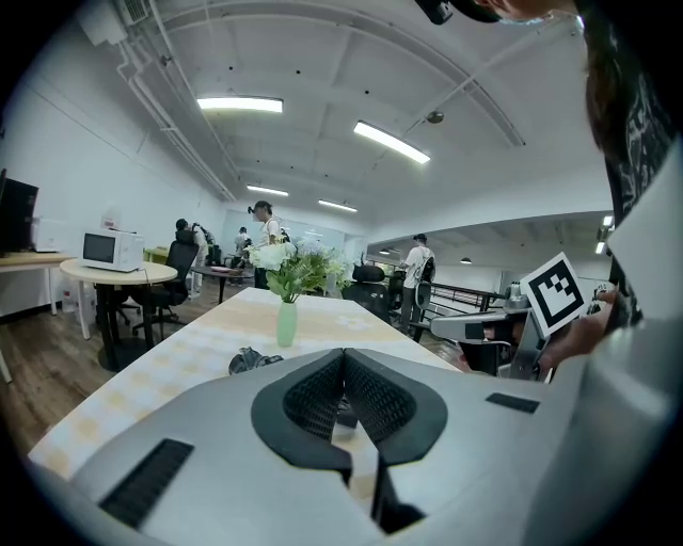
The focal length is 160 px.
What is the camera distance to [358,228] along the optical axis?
265.65 inches

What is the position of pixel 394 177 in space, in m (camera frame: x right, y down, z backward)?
(1.594, -2.948, -4.442)

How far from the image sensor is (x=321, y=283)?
1.526 feet

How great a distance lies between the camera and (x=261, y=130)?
10.073 ft

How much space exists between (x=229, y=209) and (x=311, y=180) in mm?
3441

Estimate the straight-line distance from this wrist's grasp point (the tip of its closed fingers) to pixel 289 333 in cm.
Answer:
38.9

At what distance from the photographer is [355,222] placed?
670.7 centimetres

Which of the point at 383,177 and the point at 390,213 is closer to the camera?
the point at 383,177

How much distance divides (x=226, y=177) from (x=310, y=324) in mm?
6457

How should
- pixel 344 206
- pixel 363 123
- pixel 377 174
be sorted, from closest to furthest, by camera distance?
1. pixel 363 123
2. pixel 377 174
3. pixel 344 206

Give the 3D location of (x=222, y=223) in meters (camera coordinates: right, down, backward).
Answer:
(-4.786, -1.973, -5.429)

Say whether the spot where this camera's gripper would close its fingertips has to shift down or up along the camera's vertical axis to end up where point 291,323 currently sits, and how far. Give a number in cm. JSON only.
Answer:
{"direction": "down", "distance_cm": 9.4}

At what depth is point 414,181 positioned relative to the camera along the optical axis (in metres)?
4.288

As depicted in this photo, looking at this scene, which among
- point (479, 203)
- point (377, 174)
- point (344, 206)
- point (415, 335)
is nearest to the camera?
point (415, 335)

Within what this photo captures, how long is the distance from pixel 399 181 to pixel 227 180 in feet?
19.311

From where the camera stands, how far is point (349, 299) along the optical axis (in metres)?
1.429

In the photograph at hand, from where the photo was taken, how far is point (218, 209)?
16.320 ft

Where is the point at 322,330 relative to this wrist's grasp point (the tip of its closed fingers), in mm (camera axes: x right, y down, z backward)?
(-90, 184, -531)

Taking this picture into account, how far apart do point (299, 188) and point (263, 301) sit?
639.8cm

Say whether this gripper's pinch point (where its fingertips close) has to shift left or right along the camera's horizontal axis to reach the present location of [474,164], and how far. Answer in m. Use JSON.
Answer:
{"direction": "right", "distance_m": 2.892}

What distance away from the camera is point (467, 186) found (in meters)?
2.868

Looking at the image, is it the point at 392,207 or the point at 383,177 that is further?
the point at 392,207

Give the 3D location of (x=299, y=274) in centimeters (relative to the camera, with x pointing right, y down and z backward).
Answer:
(-11.0, 0.5, -40.1)

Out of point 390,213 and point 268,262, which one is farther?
point 390,213

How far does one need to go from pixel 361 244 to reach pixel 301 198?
3.166 m

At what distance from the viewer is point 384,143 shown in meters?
2.044

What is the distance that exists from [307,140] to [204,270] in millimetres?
3985
